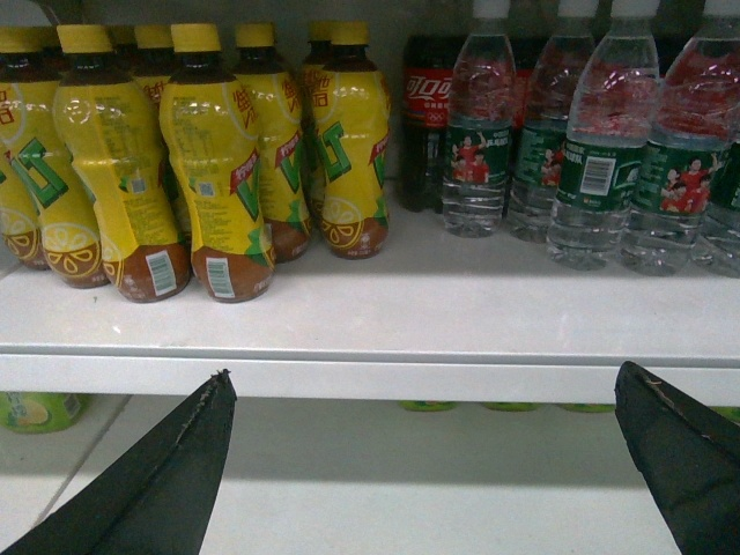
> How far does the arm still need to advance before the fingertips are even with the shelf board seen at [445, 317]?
Close to 23.7 centimeters.
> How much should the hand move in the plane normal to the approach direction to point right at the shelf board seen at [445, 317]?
It's 4.6 centimeters to the right and 14.2 centimeters down.
